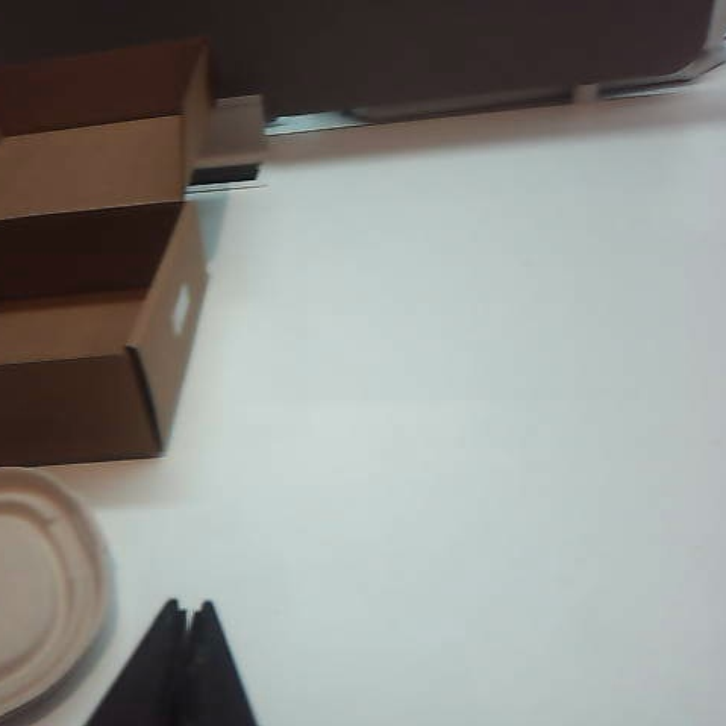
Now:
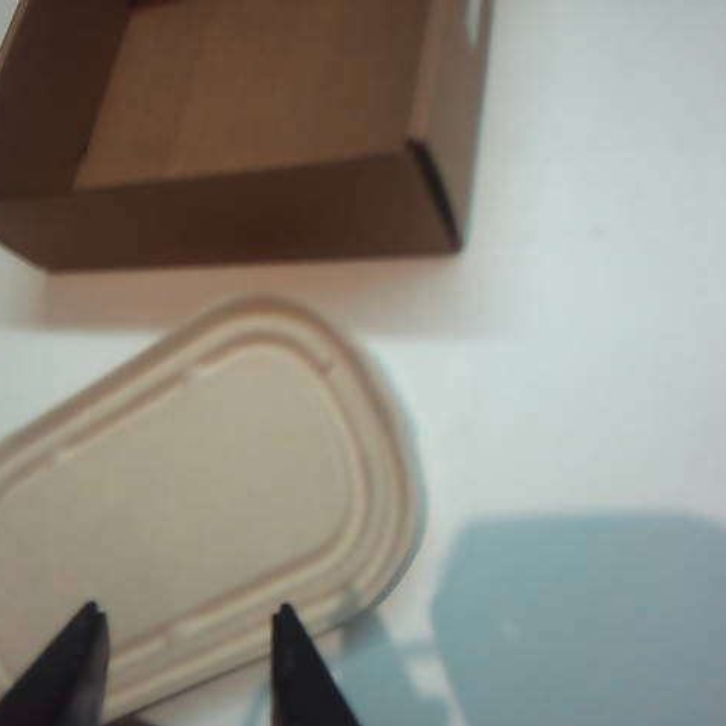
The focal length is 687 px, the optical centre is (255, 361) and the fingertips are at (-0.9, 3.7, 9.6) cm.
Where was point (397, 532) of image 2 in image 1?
[86, 635]
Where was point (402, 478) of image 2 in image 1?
[98, 594]
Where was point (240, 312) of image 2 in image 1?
out of view
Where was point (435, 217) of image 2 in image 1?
[142, 410]
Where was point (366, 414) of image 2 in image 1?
[76, 550]
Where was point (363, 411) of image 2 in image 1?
[74, 547]
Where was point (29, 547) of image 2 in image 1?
out of view
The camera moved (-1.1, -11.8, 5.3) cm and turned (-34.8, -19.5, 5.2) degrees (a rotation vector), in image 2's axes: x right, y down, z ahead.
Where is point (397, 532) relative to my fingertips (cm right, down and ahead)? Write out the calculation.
Same point in image 1: (86, 635)
Lens distortion: small
Corrected for the turn = (86, 635) rotated by (34.8, 19.5, -5.2) degrees = (337, 200)
Disparity in y = 200 - 532 = -332 px
Pixels from centre = 200 - 361 = -161 px
Depth = (focal length × move down - pixels from centre × move ahead) / disparity = (687 × (-11.8) - (-161) × 5.3) / (-332) = (-8106.6 - (-853.3)) / (-332) = -7253.3 / (-332) = 21.8 cm
Right of the camera = (x - centre x) × depth / focal length = (397 - 255) × 21.8 / 687 = 4.5 cm
Down from the camera = (y - centre y) × depth / focal length = (532 - 361) × 21.8 / 687 = 5.4 cm
Offset = (right, down, depth) - fingertips = (4.5, 5.4, 21.8) - (-0.9, 3.7, 9.6) = (5.4, 1.7, 12.2) cm
Between the fingers? no
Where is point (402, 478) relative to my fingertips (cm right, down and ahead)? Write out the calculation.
Same point in image 1: (98, 594)
Lens distortion: small
Corrected for the turn = (98, 594) rotated by (34.8, 19.5, -5.2) degrees = (344, 161)
Disparity in y = 161 - 478 = -317 px
Pixels from centre = 161 - 361 = -200 px
Depth = (focal length × move down - pixels from centre × move ahead) / disparity = (687 × (-11.8) - (-200) × 5.3) / (-317) = (-8106.6 - (-1060)) / (-317) = -7046.6 / (-317) = 22.2 cm
Right of the camera = (x - centre x) × depth / focal length = (402 - 255) × 22.2 / 687 = 4.8 cm
Down from the camera = (y - centre y) × depth / focal length = (478 - 361) × 22.2 / 687 = 3.8 cm
Offset = (right, down, depth) - fingertips = (4.8, 3.8, 22.2) - (-0.9, 3.7, 9.6) = (5.7, 0.1, 12.6) cm
Between the fingers? no
